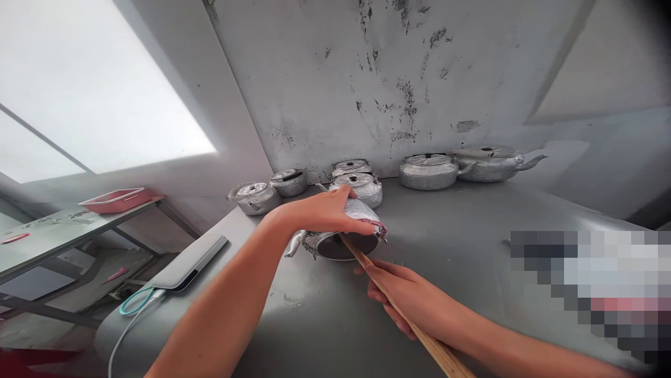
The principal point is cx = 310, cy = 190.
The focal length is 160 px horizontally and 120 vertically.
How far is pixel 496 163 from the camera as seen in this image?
0.417 meters

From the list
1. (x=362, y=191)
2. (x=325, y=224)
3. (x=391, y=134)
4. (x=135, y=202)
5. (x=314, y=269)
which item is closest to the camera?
(x=325, y=224)

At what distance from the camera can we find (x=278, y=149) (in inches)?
26.16

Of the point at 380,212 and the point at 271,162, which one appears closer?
the point at 380,212

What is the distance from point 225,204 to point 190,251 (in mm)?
681

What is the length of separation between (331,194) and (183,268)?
38.6 centimetres

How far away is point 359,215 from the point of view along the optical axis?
254 millimetres

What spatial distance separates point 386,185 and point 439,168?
170 mm

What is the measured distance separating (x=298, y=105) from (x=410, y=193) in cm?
51.9

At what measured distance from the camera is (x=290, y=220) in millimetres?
194

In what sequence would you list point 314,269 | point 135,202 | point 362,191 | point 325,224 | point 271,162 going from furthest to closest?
1. point 135,202
2. point 271,162
3. point 362,191
4. point 314,269
5. point 325,224

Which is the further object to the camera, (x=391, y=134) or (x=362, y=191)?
(x=391, y=134)

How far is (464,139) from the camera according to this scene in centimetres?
52.5

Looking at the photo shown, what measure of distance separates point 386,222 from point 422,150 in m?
0.400

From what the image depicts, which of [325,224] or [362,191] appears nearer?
[325,224]

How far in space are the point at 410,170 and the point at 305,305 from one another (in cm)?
48.7

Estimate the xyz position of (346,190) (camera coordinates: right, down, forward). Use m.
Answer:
(0.061, 0.000, 0.274)

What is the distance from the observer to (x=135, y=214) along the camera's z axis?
3.111 feet

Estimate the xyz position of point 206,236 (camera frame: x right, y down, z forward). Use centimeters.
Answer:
(-30.1, 17.7, 47.7)

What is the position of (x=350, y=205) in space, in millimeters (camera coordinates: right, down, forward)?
(68, 34, 273)

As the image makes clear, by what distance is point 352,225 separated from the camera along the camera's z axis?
0.643 feet

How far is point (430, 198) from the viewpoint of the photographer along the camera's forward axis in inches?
17.55

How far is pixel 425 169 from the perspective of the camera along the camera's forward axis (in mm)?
448
